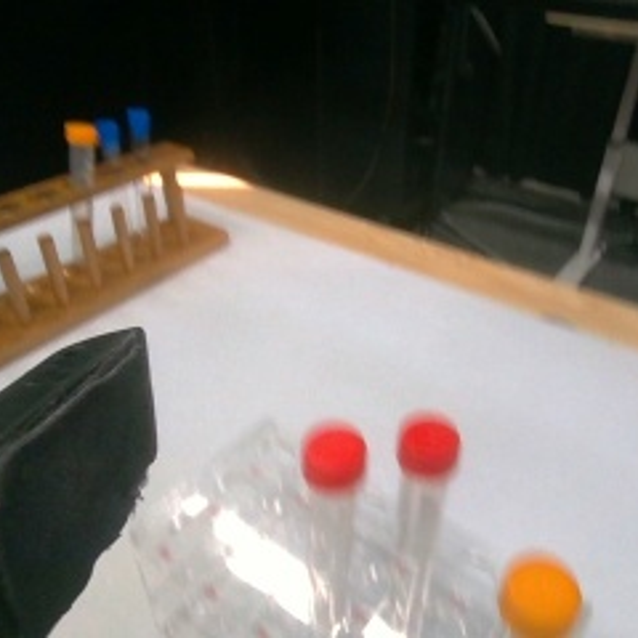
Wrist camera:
Ignore everything else; how wide is the red cap @ (426, 437) in meters? Digits only. Answer: 0.019
depth of the orange cap @ (540, 594)
Give it in meters. Digits only. Answer: 0.153
For this image, determine the depth of the red cap @ (426, 437). Give it in meters. Digits only. Answer: 0.191
